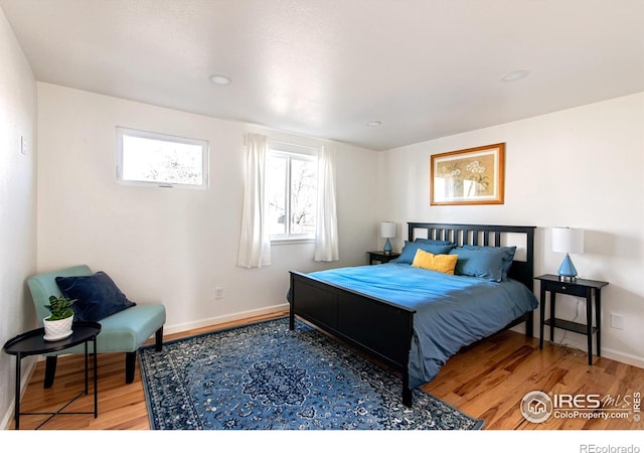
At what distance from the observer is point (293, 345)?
121 inches

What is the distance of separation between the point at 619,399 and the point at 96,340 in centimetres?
381

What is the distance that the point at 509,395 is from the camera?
7.48ft

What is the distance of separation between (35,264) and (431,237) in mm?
4475

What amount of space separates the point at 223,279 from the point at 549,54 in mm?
3713

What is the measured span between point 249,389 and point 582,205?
11.8ft

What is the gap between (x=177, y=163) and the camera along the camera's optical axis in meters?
3.44

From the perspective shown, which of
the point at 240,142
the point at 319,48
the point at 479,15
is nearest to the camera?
the point at 479,15

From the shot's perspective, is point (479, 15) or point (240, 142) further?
point (240, 142)

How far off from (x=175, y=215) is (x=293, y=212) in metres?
1.57

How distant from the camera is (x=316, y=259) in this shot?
176 inches

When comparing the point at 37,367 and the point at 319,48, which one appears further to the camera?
the point at 37,367

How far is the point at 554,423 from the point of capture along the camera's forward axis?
1971 millimetres

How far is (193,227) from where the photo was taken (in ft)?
11.5

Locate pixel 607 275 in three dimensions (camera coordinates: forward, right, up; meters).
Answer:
(2.97, 2.77, -0.47)

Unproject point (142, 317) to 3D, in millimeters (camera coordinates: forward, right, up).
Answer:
(2572, -1513, -767)

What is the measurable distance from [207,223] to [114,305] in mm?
1280

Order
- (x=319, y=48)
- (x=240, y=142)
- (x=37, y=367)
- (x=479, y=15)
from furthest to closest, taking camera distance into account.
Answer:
(x=240, y=142), (x=37, y=367), (x=319, y=48), (x=479, y=15)

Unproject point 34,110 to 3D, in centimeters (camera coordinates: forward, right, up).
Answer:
(260, -245, 99)

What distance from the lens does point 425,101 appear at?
3000mm

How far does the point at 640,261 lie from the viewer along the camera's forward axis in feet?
9.14

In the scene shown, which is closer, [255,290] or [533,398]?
[533,398]

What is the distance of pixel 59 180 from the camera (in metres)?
2.80
